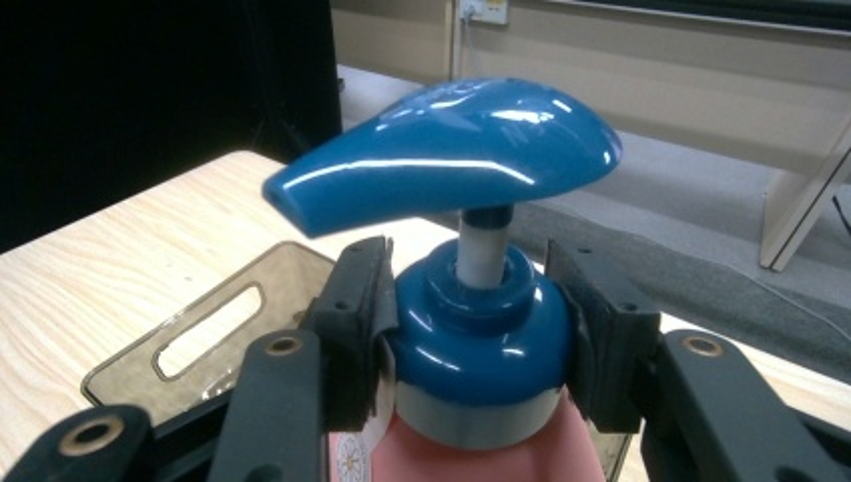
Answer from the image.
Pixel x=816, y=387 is 0.0cm above the table.
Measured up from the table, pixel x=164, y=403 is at 2.0cm.
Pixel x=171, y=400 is 1.9cm above the table.
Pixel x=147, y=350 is 6.6cm above the table.
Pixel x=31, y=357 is 0.0cm above the table.
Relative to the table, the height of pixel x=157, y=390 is 3.4cm.
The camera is 28.2cm above the table.
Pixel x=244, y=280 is 6.9cm above the table.
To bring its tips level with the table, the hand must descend 20.8cm.
